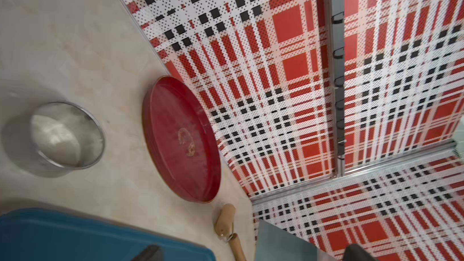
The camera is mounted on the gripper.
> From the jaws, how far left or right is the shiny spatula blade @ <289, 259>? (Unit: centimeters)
right 6.2
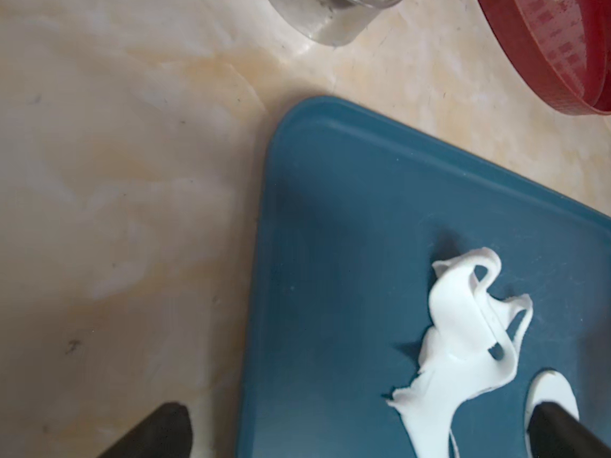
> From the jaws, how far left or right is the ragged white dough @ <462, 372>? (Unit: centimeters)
right 5.6
